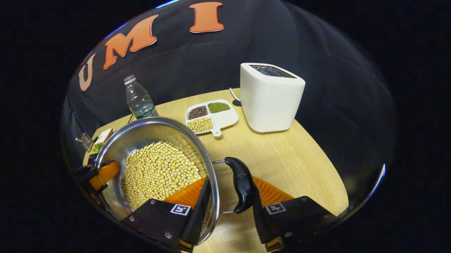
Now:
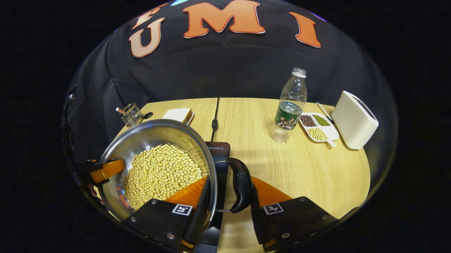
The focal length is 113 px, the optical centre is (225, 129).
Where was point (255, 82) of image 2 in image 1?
[161, 88]
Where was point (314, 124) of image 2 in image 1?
[204, 114]
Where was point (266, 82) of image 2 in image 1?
[170, 84]
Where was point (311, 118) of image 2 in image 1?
[204, 108]
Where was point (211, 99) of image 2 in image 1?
[130, 114]
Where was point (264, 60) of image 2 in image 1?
[162, 66]
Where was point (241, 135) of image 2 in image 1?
hidden
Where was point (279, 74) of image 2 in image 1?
[181, 73]
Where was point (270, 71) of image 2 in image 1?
[170, 74]
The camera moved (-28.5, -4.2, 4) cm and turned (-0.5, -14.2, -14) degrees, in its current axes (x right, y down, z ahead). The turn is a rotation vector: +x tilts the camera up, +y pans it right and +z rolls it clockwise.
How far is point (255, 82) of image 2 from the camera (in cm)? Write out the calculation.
Match in image 1: (161, 88)
Lens distortion: too large to triangulate
Depth by eye ≈ 49.7 cm
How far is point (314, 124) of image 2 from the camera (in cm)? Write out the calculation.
Match in image 1: (204, 114)
Lens distortion: too large to triangulate
Depth by eye ≈ 31.5 cm
